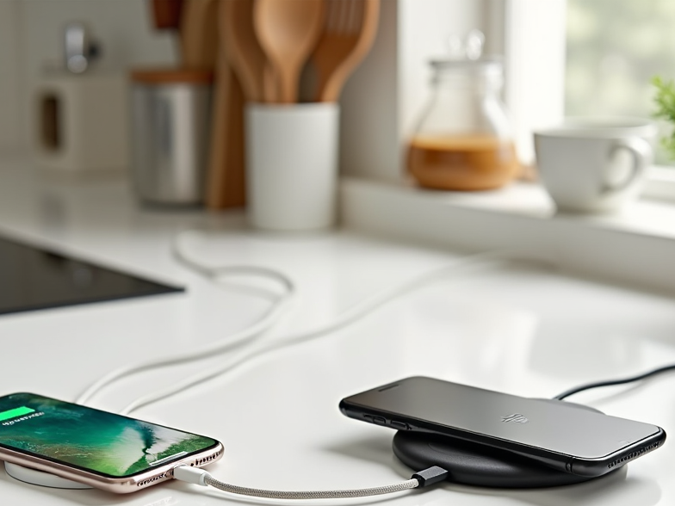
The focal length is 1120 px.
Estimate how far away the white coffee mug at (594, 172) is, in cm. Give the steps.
Edge pixels: (535, 162), (652, 162)
Physical size across the line of sight ≈ 12.7 cm
Size in pixels = 652 - 535 = 117 px
Distance = focal length · physical size / size in pixels = 1120 · 12.7 / 117 = 121.6 cm
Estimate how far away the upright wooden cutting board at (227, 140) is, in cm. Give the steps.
Edge pixels: (220, 50), (219, 210)
Physical size across the line of sight ≈ 23.4 cm
Size in pixels = √((220 - 219)² + (210 - 50)²) = 160 px
Distance = focal length · physical size / size in pixels = 1120 · 23.4 / 160 = 163.8 cm
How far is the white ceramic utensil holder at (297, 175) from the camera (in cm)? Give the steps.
Edge pixels: (294, 103), (294, 232)
Physical size across the line of sight ≈ 16.8 cm
Size in pixels = 232 - 103 = 129 px
Distance = focal length · physical size / size in pixels = 1120 · 16.8 / 129 = 145.9 cm
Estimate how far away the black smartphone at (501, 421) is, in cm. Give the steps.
Edge pixels: (372, 388), (642, 456)
Physical size across the line of sight ≈ 16.1 cm
Size in pixels = √((642 - 372)² + (456 - 388)²) = 278 px
Distance = focal length · physical size / size in pixels = 1120 · 16.1 / 278 = 64.9 cm
